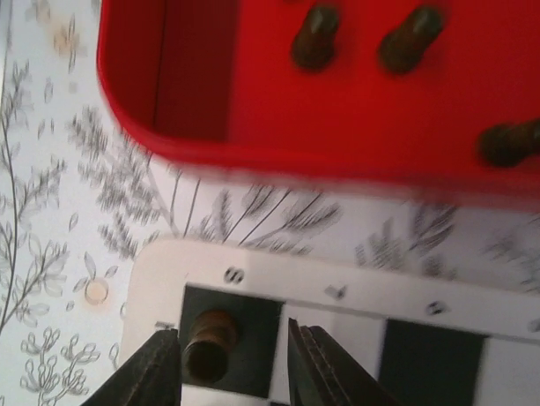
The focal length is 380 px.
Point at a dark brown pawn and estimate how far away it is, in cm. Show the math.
Location: (312, 48)
Endpoints: (300, 28), (333, 44)
Apparent span = √((333 - 300)² + (44 - 28)²) = 37 px
Real span ≈ 1.1 cm
Depth = focal length · real span / apparent span = 380 · 1.1 / 37 = 11.3 cm
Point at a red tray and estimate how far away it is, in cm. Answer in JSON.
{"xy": [216, 103], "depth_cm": 13.8}
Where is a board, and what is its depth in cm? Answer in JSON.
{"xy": [486, 355], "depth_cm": 13.6}
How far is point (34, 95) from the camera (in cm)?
14.4
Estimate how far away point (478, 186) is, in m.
0.086
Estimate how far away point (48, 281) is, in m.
0.144
